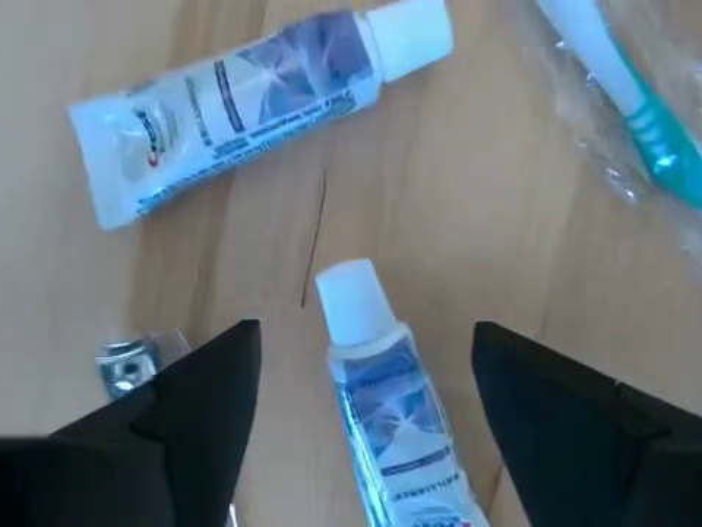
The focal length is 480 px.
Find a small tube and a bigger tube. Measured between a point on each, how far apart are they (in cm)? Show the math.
Small tube: at (382, 388), depth: about 11.8 cm
Bigger tube: at (256, 95), depth: about 11.3 cm
Gap across the image: about 7.7 cm
Depth gap = 11.8 - 11.3 = 0.5 cm
Distance = sqrt(gap across the image^2 + depth gap^2) = sqrt(7.7^2 + 0.5^2) = 7.7 cm
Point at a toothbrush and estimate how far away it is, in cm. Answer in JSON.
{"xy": [658, 147], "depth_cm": 11.6}
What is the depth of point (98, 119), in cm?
12.5
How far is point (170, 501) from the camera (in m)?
0.059
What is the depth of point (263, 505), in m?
0.142
